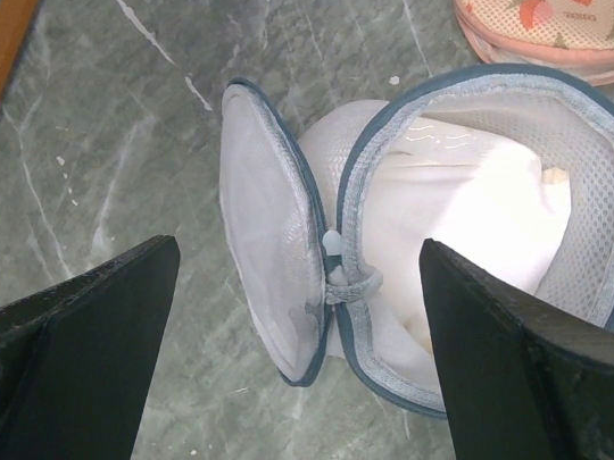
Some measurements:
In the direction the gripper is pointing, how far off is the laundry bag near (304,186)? It's 0.041 m.
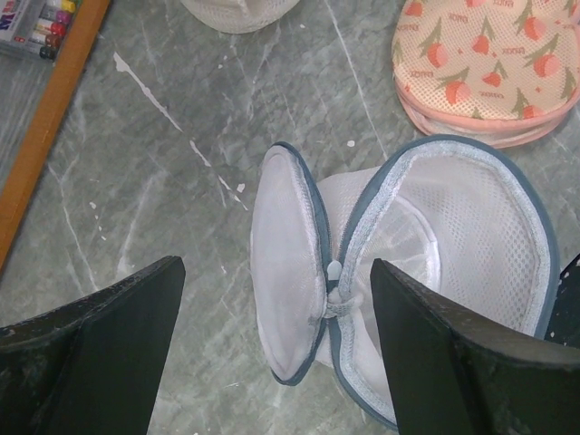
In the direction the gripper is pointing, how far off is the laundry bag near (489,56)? It's 0.283 m.
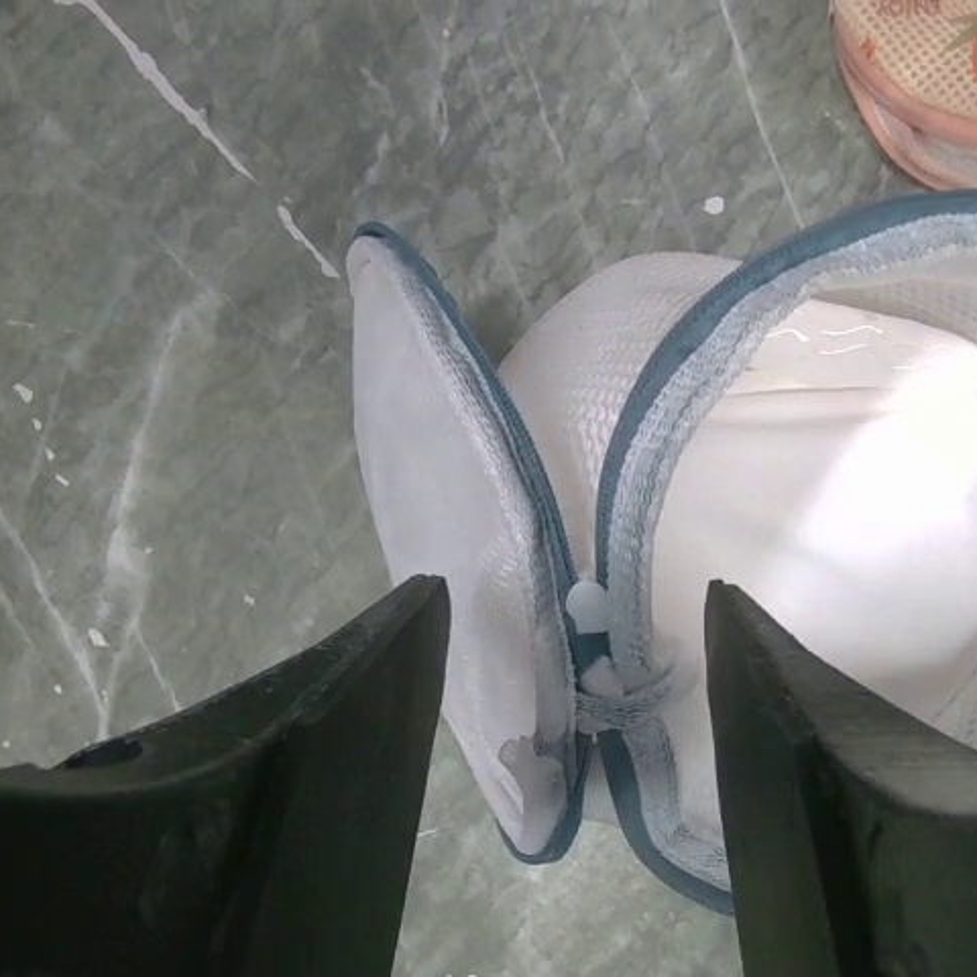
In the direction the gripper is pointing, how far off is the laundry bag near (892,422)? It's 0.098 m.
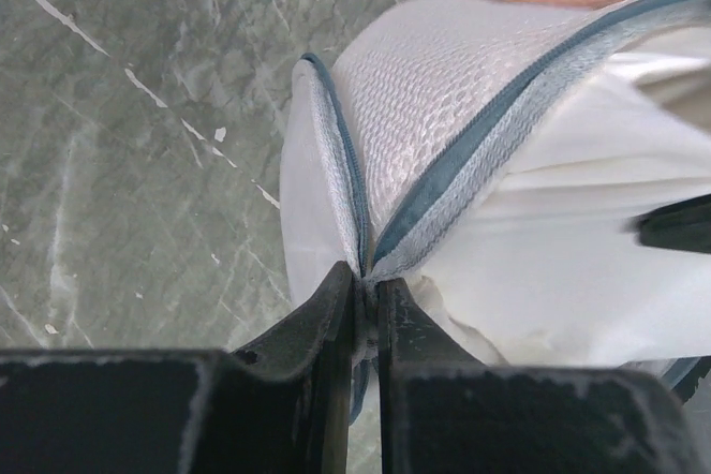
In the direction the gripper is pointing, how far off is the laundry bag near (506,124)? It's 0.009 m.
